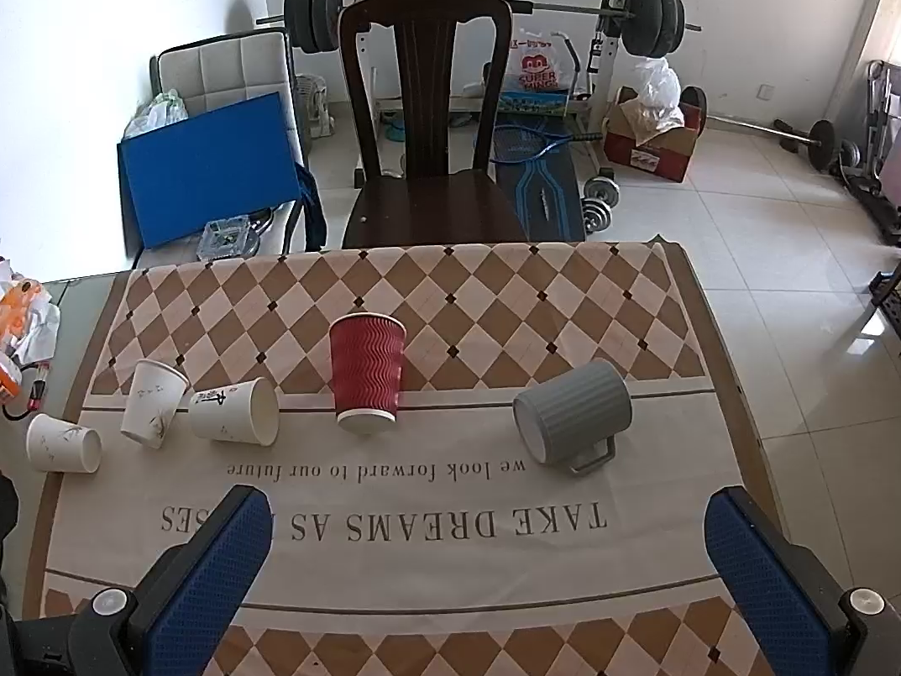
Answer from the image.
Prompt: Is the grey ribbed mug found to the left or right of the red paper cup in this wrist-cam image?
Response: Right

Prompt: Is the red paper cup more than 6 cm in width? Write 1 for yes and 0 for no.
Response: 1

